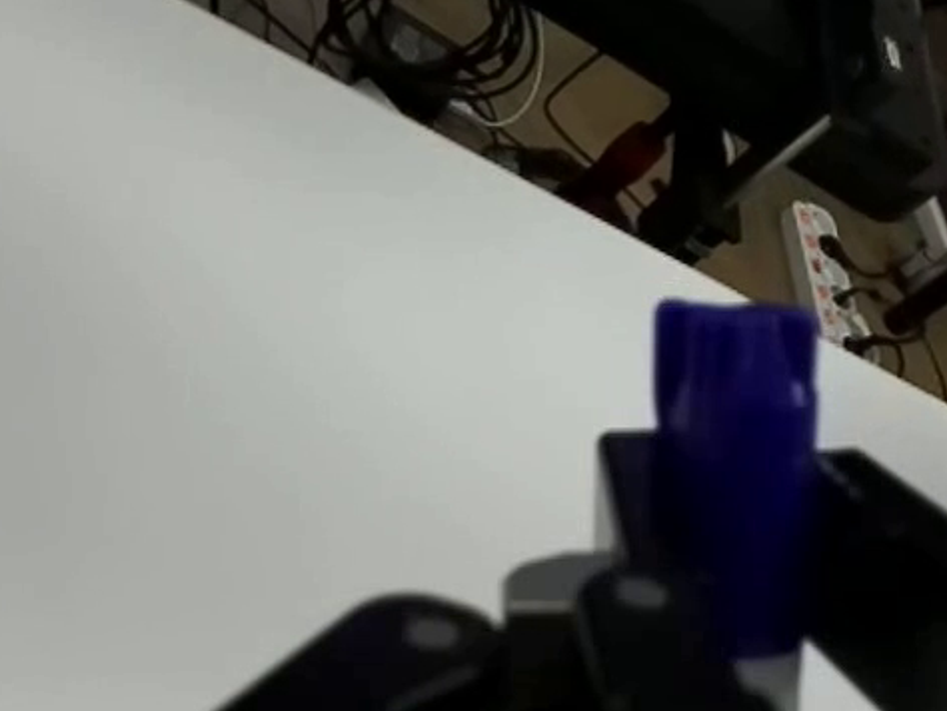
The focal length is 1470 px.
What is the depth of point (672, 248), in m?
0.605
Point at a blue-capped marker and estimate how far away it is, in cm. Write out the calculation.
Pixel: (734, 346)
Edges: (661, 514), (807, 519)
Size in pixels = sqrt((807 - 661)^2 + (519 - 514)^2) = 146 px
Actual size ≈ 1.7 cm
Depth = focal length * actual size / size in pixels = 1470 * 1.7 / 146 = 17.1 cm
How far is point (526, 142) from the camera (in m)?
1.732
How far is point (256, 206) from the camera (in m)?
0.441
